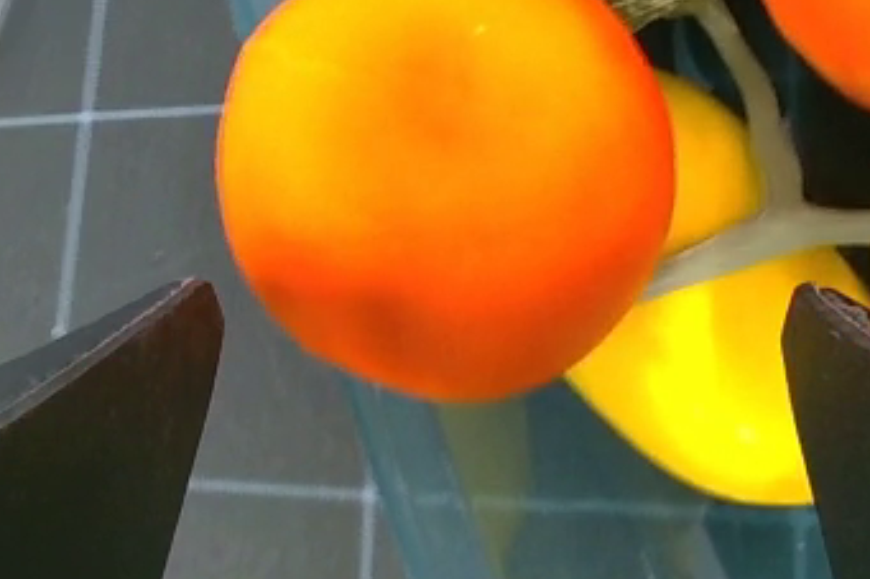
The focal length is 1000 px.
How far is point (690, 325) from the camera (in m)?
0.19
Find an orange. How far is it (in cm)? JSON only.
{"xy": [445, 149], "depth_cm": 14.2}
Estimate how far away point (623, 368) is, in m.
0.20
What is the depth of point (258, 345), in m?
0.28
